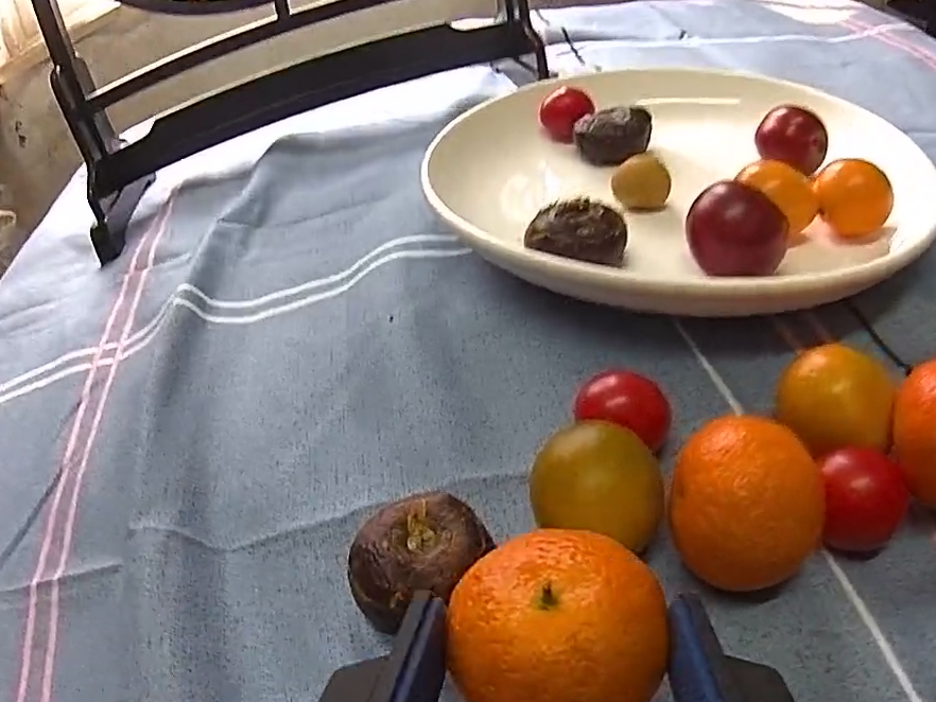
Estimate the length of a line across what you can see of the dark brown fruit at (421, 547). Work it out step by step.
Real size ~ 4.0 cm
Edge pixels: (352, 594), (473, 513)
Apparent size = sqrt((473 - 352)**2 + (594 - 513)**2) = 146 px
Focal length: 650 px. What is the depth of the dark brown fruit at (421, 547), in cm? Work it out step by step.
Depth = focal length * real size / apparent size = 650 * 4.0 / 146 = 17.8 cm
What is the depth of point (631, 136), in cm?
31.8
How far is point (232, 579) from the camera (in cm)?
18.8
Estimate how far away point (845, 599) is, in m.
0.166
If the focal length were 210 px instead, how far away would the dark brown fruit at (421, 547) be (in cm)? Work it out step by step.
Depth = focal length * real size / apparent size = 210 * 4.0 / 146 = 5.8 cm
